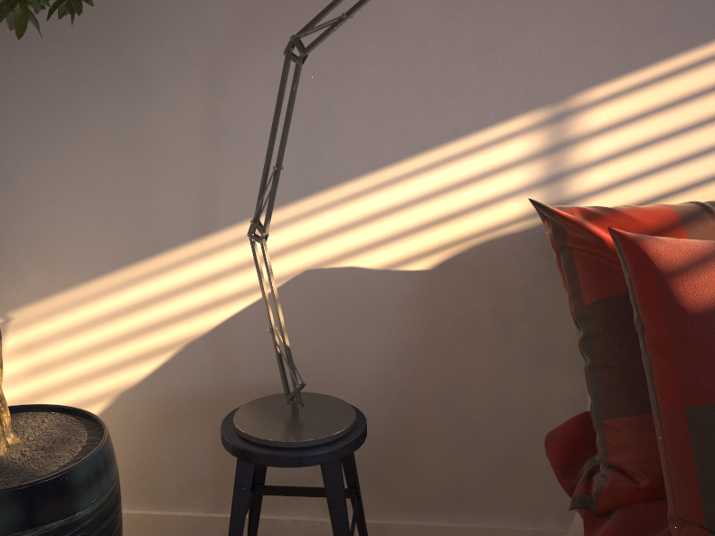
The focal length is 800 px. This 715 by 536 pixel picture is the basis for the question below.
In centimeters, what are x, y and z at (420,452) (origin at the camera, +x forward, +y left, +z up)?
(211, -17, -49)

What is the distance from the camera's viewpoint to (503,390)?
2.05m

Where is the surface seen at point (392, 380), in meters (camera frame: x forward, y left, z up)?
(2.07, -0.09, -0.29)

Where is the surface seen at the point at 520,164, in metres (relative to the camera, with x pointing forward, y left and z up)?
(1.92, -0.39, 0.25)

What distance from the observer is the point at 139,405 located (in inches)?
84.3

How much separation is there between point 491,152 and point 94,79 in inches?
38.5

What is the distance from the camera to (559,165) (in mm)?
1916

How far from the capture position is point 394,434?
2.10 metres

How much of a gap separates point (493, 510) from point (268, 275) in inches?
36.0

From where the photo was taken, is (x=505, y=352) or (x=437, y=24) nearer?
(x=437, y=24)

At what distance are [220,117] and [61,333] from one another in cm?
72

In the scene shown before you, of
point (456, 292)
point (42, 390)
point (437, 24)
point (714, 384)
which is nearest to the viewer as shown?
point (714, 384)

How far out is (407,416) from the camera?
209cm

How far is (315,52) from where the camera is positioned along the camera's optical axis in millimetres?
1900

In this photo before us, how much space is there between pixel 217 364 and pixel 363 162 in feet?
2.15

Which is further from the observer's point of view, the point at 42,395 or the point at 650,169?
the point at 42,395

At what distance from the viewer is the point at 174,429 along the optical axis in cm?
215

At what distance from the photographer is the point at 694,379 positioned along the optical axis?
1330mm

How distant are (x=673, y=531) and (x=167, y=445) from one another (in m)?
1.34

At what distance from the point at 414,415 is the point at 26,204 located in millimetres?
1137

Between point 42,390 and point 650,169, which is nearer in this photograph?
point 650,169

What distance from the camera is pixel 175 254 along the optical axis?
2038mm

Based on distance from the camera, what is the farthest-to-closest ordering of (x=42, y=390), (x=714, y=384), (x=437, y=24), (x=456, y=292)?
(x=42, y=390), (x=456, y=292), (x=437, y=24), (x=714, y=384)
